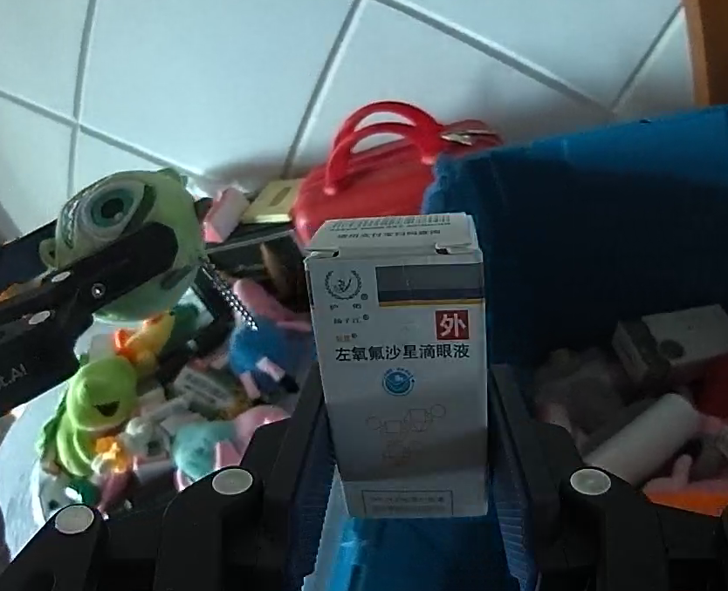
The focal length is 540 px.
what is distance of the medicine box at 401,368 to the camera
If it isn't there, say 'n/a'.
Estimated at 9.6 cm.

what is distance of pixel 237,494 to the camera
The depth is 7.9 cm.

